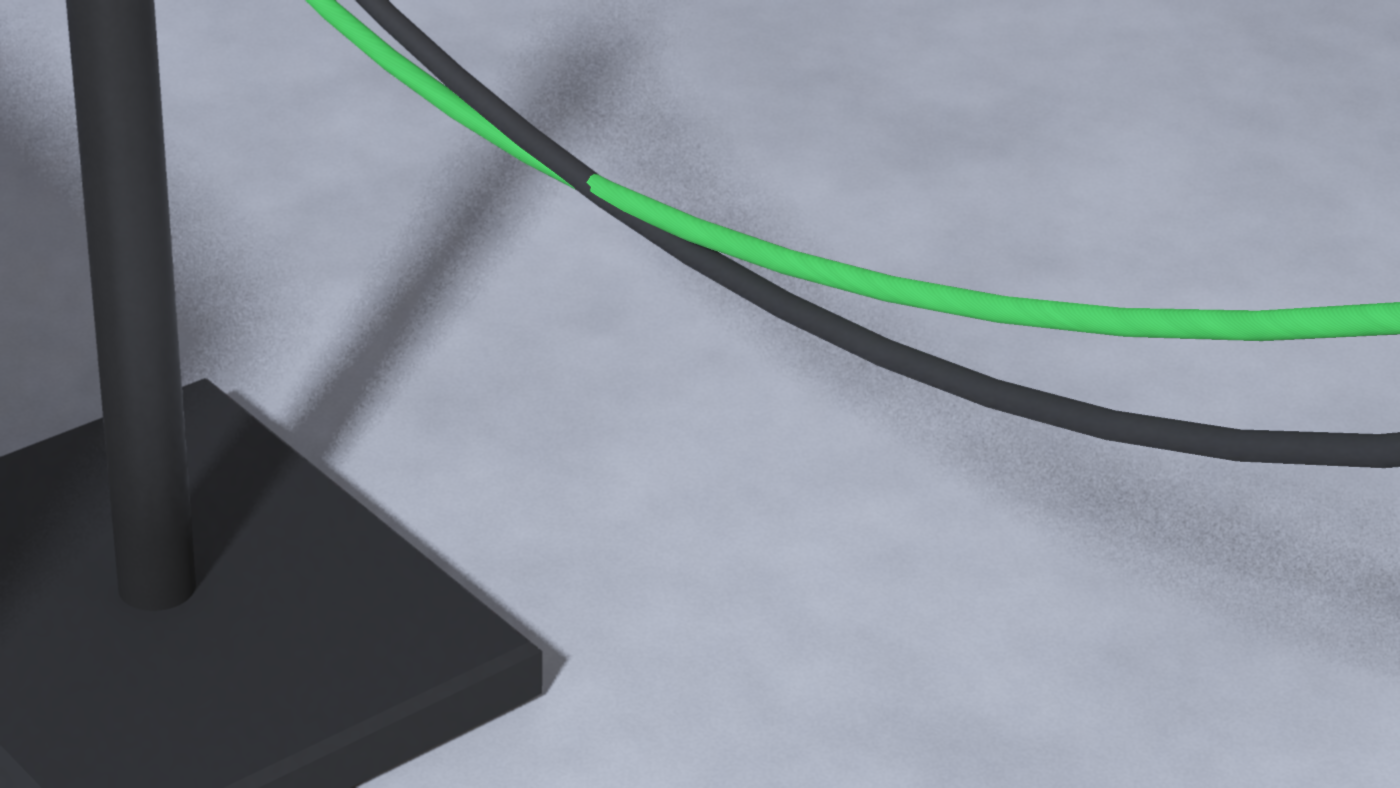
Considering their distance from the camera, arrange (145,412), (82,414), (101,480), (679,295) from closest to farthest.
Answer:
(145,412) < (101,480) < (82,414) < (679,295)

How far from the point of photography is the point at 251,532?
0.618 metres

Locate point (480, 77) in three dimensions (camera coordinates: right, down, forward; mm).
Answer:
(-62, -89, 826)

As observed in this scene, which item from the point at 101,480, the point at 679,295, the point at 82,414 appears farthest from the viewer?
the point at 679,295

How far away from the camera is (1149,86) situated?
837mm

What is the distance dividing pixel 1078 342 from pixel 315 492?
200mm

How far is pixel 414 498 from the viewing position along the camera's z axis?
656 millimetres

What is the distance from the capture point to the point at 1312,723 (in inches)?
23.74

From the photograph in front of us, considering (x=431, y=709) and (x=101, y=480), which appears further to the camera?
(x=101, y=480)

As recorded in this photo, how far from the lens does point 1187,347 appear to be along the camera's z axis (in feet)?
2.367

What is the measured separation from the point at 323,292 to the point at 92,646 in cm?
16.4

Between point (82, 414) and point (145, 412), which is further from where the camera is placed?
point (82, 414)

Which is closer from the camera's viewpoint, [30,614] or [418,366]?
[30,614]

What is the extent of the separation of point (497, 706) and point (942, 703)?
0.091 metres

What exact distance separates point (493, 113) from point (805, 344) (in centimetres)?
28.4

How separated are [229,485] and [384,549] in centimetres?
4.1

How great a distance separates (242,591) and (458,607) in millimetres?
44

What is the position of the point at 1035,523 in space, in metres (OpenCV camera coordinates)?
(0.075, 0.029, 0.658)

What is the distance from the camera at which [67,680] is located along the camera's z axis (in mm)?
576

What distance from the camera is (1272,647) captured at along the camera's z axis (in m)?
0.623

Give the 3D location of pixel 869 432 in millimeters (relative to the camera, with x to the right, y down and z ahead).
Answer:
(40, 9, 685)

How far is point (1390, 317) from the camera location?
12.40 inches

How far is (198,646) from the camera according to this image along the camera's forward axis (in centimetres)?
58.6
